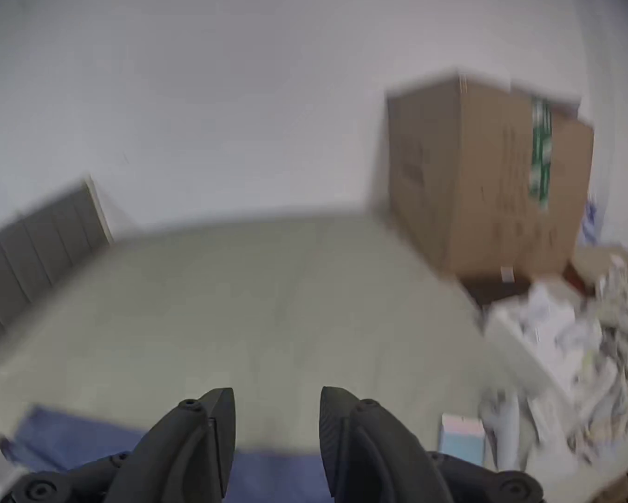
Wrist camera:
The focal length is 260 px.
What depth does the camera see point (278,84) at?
Roughly 97.0 centimetres from the viewpoint.
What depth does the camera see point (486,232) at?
Roughly 61.6 centimetres from the viewpoint.
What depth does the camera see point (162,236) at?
Roughly 111.9 centimetres from the viewpoint.
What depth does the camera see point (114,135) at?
Roughly 98.7 centimetres from the viewpoint.
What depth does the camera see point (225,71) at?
Roughly 92.6 centimetres from the viewpoint.
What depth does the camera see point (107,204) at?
Roughly 113.9 centimetres from the viewpoint.
